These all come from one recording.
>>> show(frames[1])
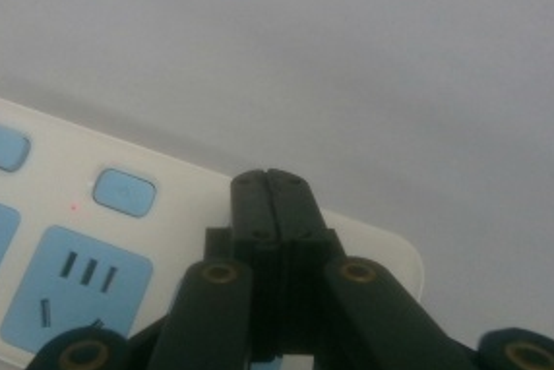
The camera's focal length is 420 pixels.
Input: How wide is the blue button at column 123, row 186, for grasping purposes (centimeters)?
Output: 1.2 centimetres
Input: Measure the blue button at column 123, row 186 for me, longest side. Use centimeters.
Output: 1.8 centimetres
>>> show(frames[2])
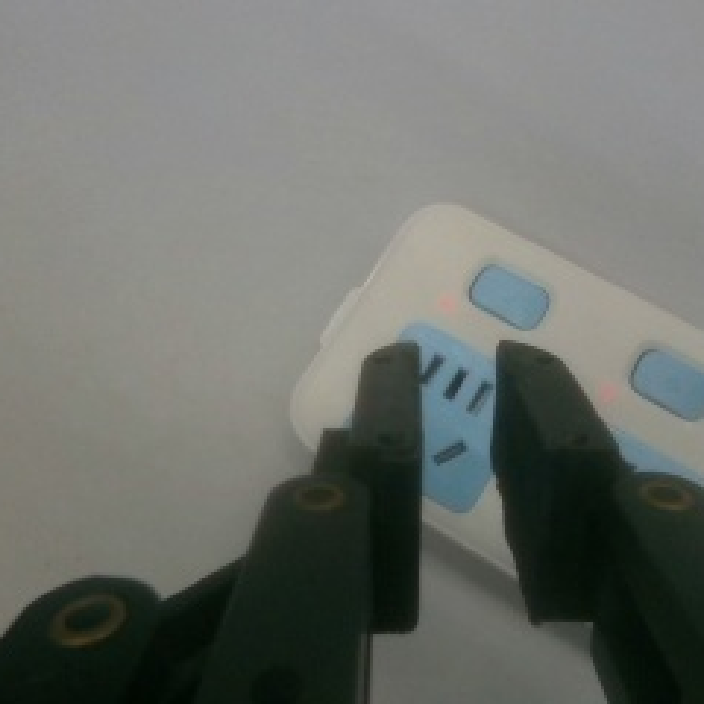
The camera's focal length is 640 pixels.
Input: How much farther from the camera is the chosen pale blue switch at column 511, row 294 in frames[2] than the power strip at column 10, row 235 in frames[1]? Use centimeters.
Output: 2.9 centimetres
